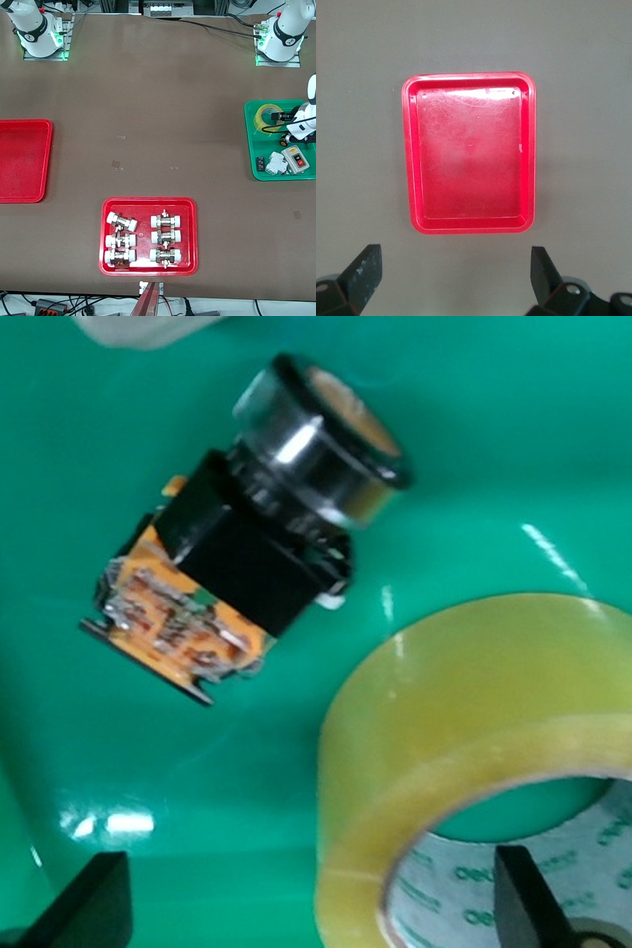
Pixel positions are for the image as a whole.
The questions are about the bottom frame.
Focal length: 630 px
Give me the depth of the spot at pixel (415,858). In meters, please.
0.188 m.
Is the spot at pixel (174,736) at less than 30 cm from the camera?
yep
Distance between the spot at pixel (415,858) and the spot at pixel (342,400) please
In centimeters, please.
Somewhere around 13.6 cm.
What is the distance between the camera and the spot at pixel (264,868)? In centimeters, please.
20.7 cm or so.
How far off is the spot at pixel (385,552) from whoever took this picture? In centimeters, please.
Around 14.8 cm.
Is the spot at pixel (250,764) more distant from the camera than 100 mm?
yep
